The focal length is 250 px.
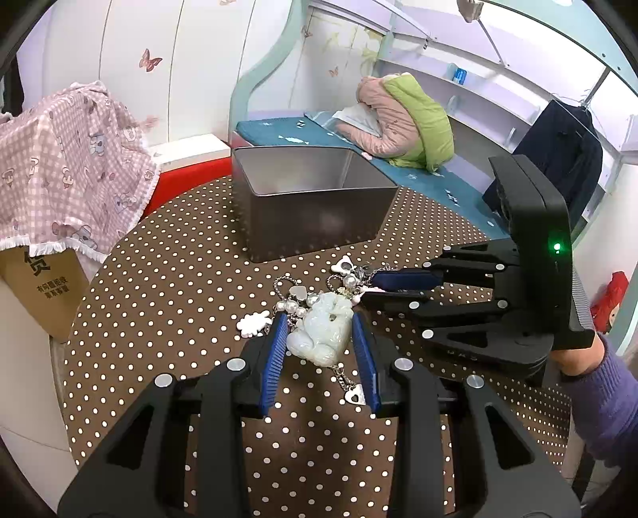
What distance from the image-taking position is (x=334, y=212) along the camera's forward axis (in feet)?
0.678

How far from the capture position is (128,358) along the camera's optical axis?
11.9cm

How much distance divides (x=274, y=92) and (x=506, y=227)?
1607mm

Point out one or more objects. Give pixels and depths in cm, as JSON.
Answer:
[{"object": "jade pendant", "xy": [321, 332], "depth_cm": 11.4}]

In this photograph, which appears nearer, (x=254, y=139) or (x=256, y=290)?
(x=256, y=290)

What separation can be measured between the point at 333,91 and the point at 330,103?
9.8 centimetres

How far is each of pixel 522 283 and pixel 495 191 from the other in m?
1.235

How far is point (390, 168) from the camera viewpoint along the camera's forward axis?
1.201m

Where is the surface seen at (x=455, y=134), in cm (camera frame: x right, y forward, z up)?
(94.6, 135.0, 84.1)

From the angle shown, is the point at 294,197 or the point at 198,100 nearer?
the point at 294,197

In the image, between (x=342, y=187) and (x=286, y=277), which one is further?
(x=342, y=187)

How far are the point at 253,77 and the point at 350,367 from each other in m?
1.515

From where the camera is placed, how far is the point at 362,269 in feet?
0.744

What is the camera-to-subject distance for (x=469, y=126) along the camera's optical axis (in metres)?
1.190

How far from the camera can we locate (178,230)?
0.704 feet

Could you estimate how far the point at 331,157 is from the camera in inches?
10.77

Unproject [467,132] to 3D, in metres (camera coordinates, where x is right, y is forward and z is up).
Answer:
(1.003, 1.276, 0.838)

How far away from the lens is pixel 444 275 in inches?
7.10
